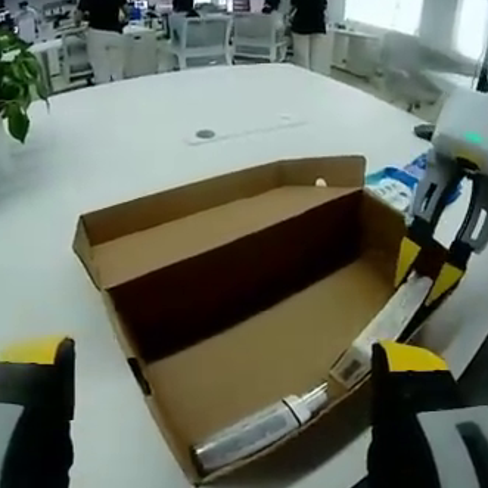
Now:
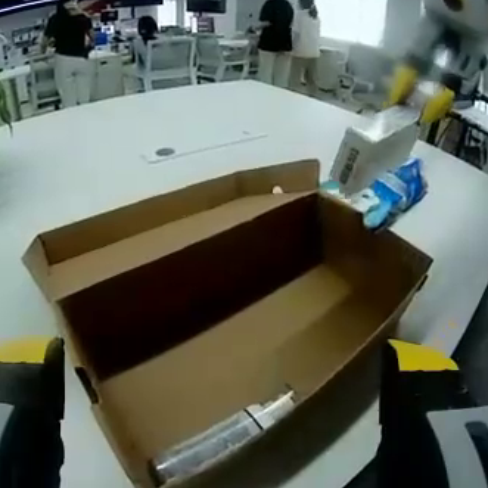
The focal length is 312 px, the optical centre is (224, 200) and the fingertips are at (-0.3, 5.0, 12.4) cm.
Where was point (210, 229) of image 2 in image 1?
[260, 221]
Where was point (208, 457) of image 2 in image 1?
[247, 444]
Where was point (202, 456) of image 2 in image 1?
[241, 442]
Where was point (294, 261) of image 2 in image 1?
[334, 255]
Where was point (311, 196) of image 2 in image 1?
[357, 193]
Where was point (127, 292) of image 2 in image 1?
[176, 281]
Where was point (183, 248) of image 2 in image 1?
[236, 239]
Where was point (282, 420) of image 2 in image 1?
[316, 413]
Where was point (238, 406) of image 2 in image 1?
[277, 396]
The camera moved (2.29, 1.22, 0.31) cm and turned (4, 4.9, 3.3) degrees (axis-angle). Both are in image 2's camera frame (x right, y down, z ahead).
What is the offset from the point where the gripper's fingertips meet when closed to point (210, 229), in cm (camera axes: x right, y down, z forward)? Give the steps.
Match in image 1: (260, 221)
Lens distortion: small
Corrected for the turn = (260, 221) rotated by (-4, -4.9, -3.3) degrees = (235, 241)
Disparity in x = 235 - 210 = 25 px
Pixels from centre = 235 - 224 = 11 px
Depth = (focal length * move right - pixels from centre * move ahead) / disparity = (312 * 2.29 - 11 * 0.31) / 25 = (714.48 - 3.41) / 25 = 711.07 / 25 = 28.4 cm
Right of the camera = (x - centre x) * depth / focal length = (210 - 224) * 28.4 / 312 = -1.3 cm
Down from the camera = (y - centre y) * depth / focal length = (229 - 200) * 28.4 / 312 = 2.6 cm
Offset = (right, down, depth) - fingertips = (-1.3, 2.6, 28.4) - (-0.3, 5.0, 12.4) = (-1.0, -2.4, 16.0) cm
If I closed now, would that point be between the fingertips? no
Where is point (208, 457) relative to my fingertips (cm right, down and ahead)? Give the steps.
Match in image 1: (247, 444)
Lens distortion: too large to triangulate
Estimated depth: about 15.6 cm
Right of the camera: about -1.0 cm
Down from the camera: about 17.3 cm
Offset = (right, down, depth) - fingertips = (-1.0, 17.3, 15.6) - (-0.3, 5.0, 12.4) = (-0.7, 12.3, 3.2) cm
If I closed now, would that point be between the fingertips? no
